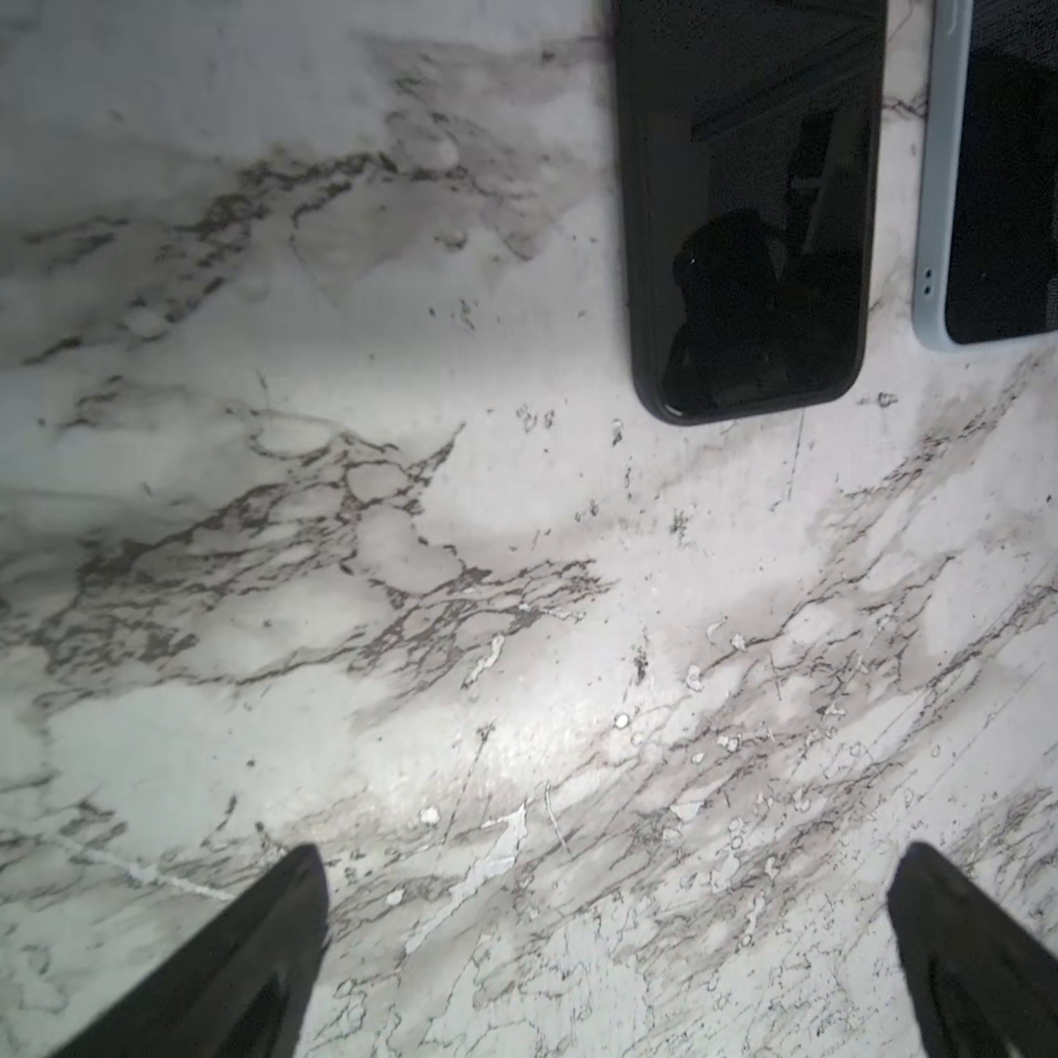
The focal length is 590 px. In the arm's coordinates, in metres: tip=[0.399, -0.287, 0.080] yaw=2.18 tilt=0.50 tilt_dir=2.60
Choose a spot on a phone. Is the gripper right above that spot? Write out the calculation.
Phone: pixel (748, 82)
Spot straight below the gripper: (474, 678)
Gap right in the picture ~ 0.068 m
Gap up in the picture ~ 0.134 m
Picture right, in the arm's axes = (cos(yaw), sin(yaw)) = (cos(2.18), sin(2.18)) = (-0.572, 0.820)
Picture up, in the arm's axes = (-sin(yaw), cos(yaw)) = (-0.820, -0.572)
Move = gap right * picture right + gap up * picture up = 0.068 * (-0.572, 0.820) + 0.134 * (-0.820, -0.572) = (-0.149, -0.021) m
New position = tip + move = (0.399, -0.287) + (-0.149, -0.021) = (0.250, -0.308) m
Length of the move = sqrt((-0.149)**2 + (-0.021)**2) = 0.150 m
Lined up (within 0.02 m)? 0.150 >= 0.02, so no
